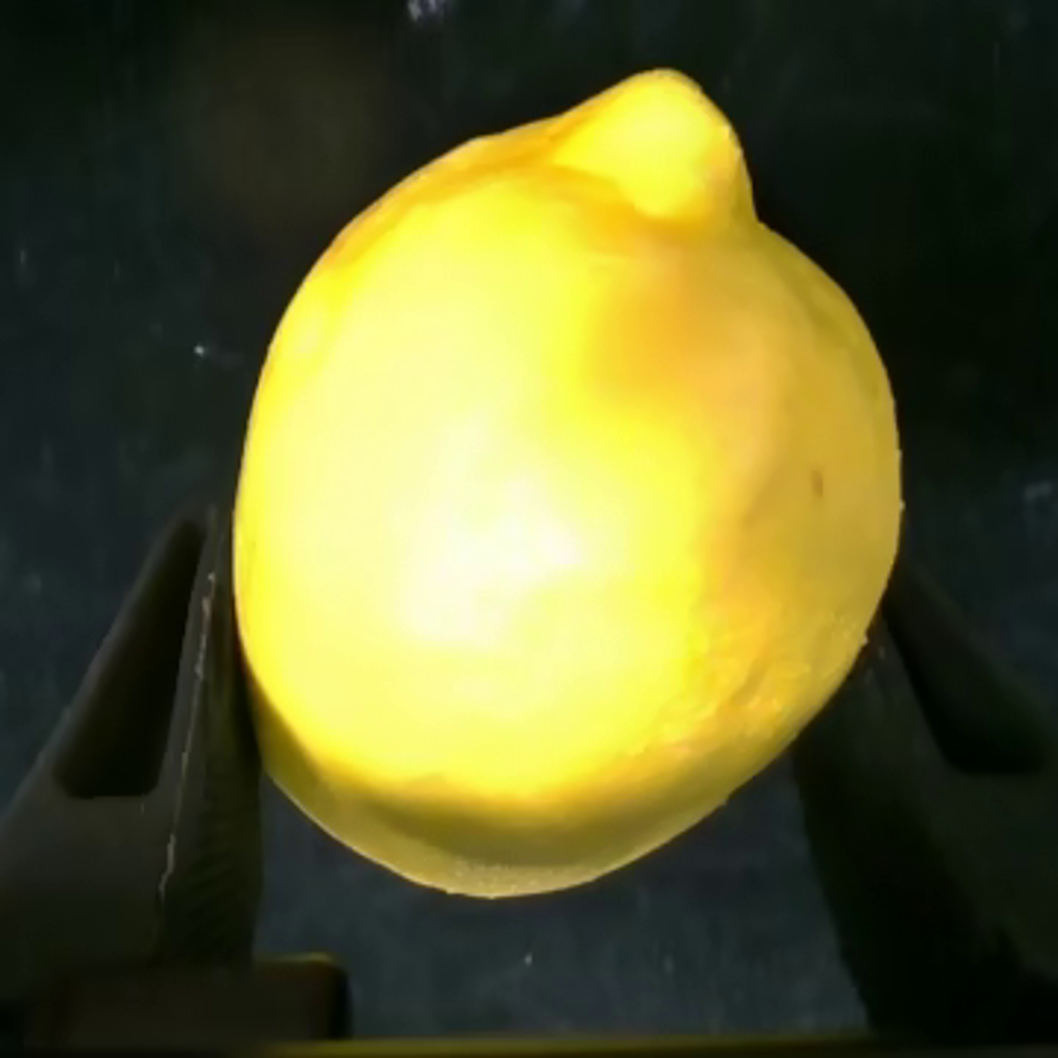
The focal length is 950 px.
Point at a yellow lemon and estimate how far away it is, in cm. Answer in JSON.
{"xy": [568, 527], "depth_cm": 7.0}
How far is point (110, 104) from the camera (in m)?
0.115
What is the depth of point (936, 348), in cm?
12.3
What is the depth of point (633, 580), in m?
0.070
